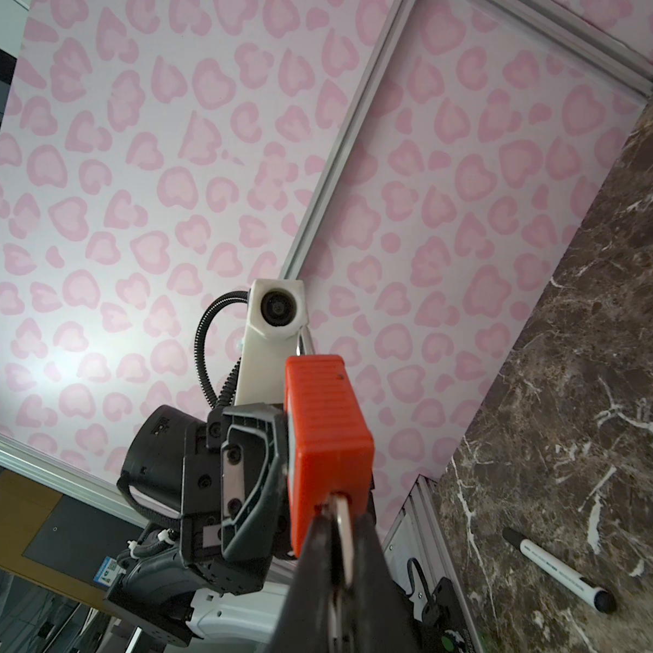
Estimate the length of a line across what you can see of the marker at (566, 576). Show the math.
Physical size ≈ 13.3 cm
Edge pixels: (502, 533), (615, 609)
Apparent size = √((615 − 502)² + (609 − 533)²) = 136 px
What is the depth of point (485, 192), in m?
0.632
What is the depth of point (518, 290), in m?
0.660
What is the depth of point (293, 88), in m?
0.605
